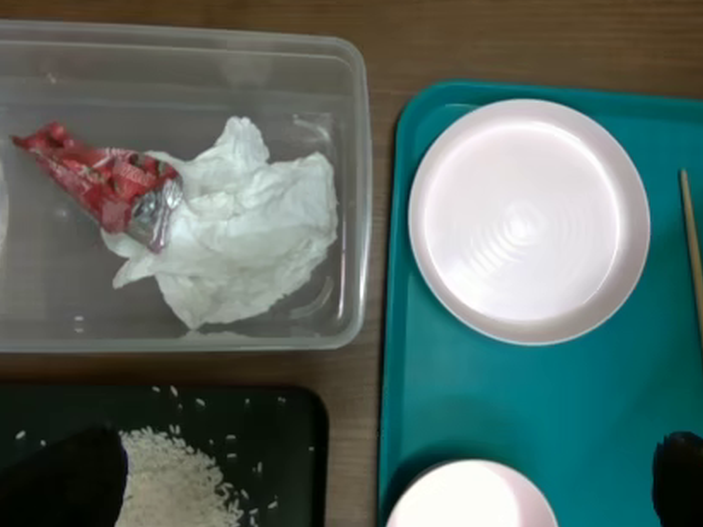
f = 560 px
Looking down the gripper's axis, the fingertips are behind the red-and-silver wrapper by 10.7 inches.
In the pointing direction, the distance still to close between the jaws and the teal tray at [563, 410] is 10.2 inches.
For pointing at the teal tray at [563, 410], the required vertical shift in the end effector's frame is down.
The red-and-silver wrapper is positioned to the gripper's left.
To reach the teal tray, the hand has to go right.
